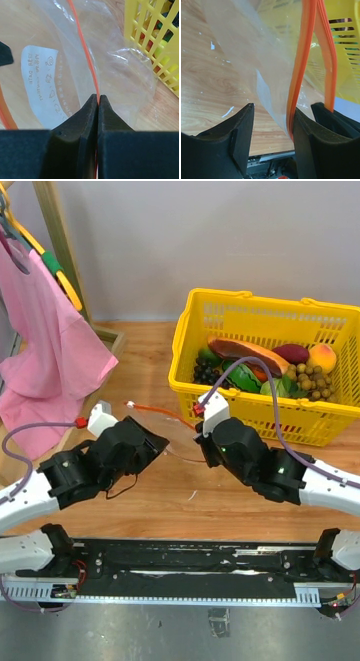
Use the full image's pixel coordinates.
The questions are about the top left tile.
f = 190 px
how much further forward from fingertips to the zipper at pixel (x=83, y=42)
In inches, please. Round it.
About 7 in
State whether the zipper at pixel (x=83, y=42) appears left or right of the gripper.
Left
